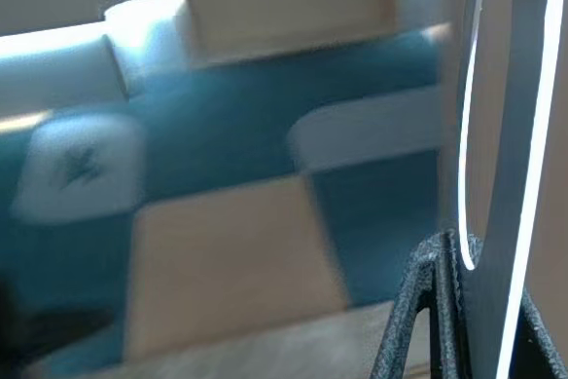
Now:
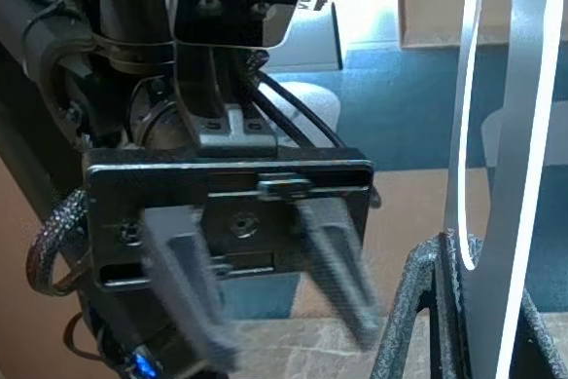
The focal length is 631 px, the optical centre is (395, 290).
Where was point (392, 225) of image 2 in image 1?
[216, 248]
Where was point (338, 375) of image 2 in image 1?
out of view
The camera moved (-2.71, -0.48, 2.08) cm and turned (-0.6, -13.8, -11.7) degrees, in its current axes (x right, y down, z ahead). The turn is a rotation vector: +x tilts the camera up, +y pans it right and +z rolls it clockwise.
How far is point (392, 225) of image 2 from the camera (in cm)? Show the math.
Same point in image 1: (216, 248)
Lens distortion: small
With the camera's turn undone = (216, 248) rotated by (0.6, 13.8, 11.7) degrees = (384, 224)
Shift in x = 384 - 392 = -8 px, too small to triangulate
Depth ≈ 185.6 cm
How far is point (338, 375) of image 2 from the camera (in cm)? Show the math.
Same point in image 1: out of view, so can't triangulate
Depth ≈ 139.4 cm
